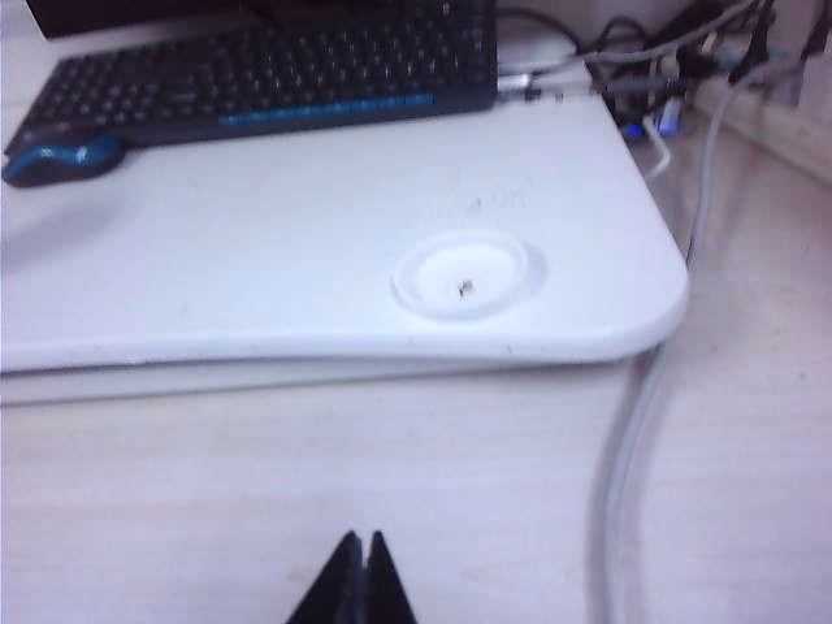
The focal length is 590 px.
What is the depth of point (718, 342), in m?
0.317
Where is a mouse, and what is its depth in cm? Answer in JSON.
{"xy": [61, 155], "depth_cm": 46.4}
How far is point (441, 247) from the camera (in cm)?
32.4
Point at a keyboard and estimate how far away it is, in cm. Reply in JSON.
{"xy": [417, 59], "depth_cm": 49.4}
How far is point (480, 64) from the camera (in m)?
0.479
